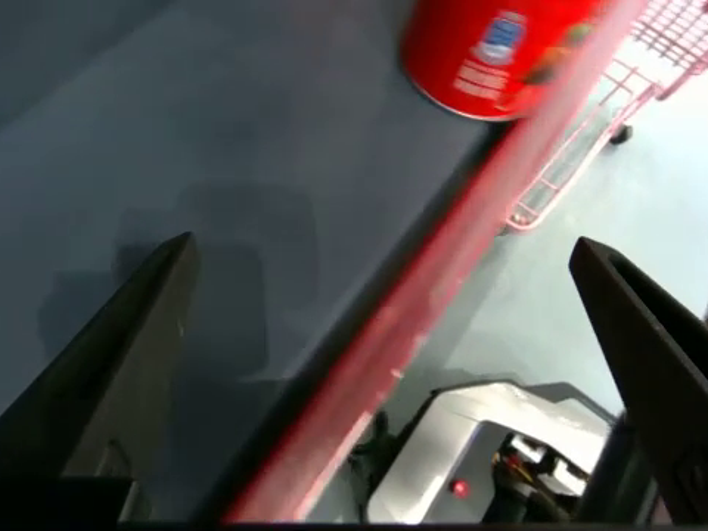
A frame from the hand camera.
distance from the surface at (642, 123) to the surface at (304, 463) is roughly 164.4 centimetres
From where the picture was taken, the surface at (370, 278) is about 16.9 centimetres away.
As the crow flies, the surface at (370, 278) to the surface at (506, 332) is 107.5 centimetres.
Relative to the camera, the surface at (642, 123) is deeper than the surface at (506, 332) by 28.9 centimetres.
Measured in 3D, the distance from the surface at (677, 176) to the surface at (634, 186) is 15.7 centimetres.
